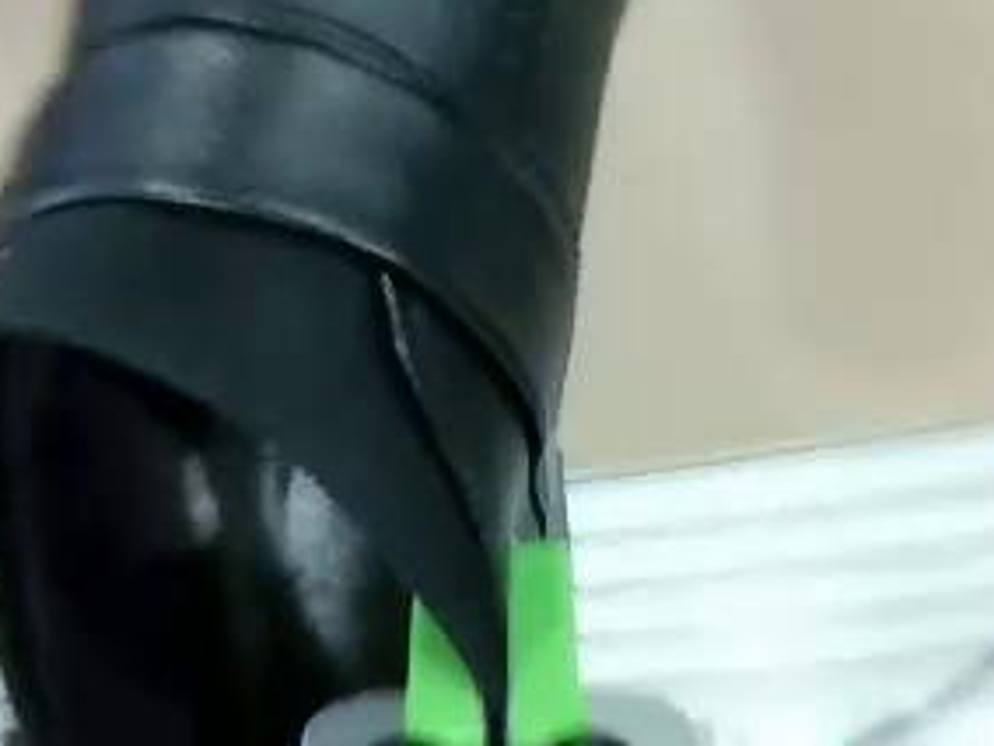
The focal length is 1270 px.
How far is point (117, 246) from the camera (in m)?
0.116
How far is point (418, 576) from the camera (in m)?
0.115
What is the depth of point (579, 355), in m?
0.490
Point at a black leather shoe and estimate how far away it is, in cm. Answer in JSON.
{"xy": [274, 330], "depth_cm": 11.4}
